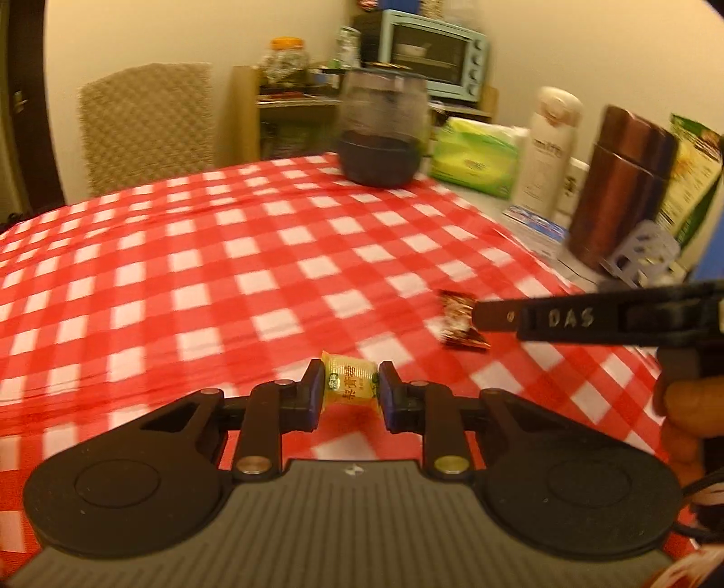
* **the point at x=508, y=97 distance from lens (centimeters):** 102
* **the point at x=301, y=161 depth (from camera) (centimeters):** 51
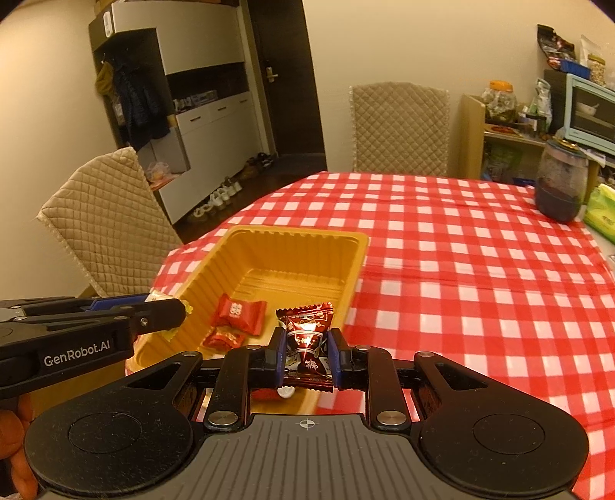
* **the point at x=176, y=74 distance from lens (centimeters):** 182
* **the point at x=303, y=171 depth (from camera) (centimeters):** 282
